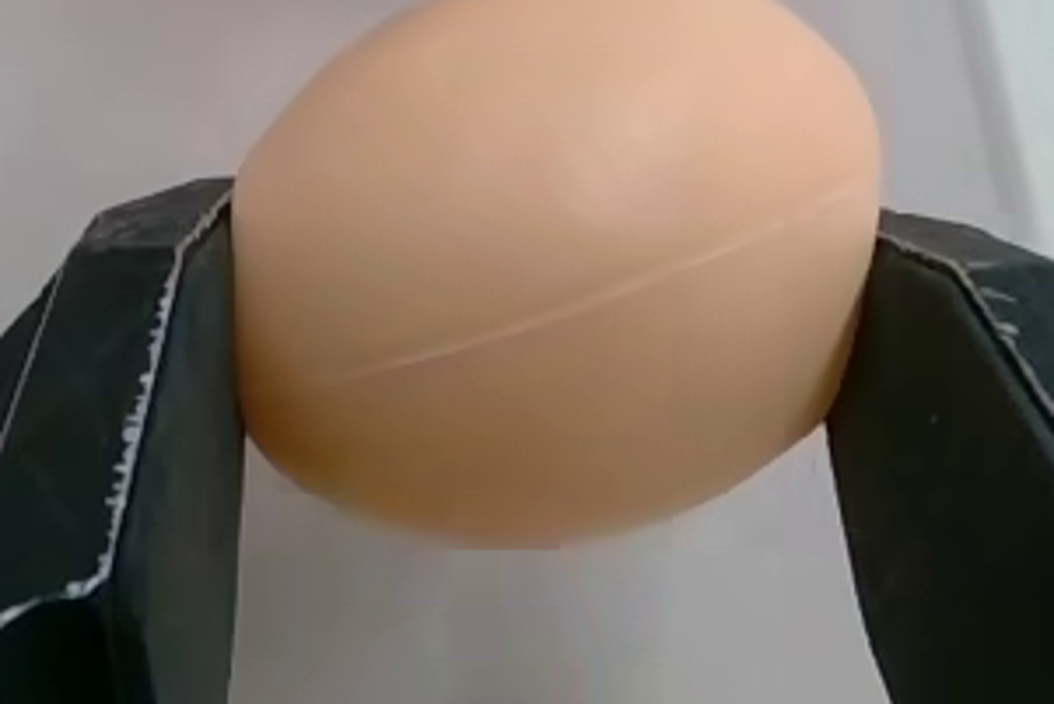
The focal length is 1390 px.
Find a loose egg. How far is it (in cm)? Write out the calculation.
Pixel: (555, 243)
Opposite edges: (236, 253), (870, 253)
Size in the image = 870 - 236 = 634 px
True size ≈ 4.0 cm
Depth = focal length × true size / size in the image = 1390 × 4.0 / 634 = 8.8 cm
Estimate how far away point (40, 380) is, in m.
0.07
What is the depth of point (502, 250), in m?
0.08
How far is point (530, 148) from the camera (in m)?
0.08
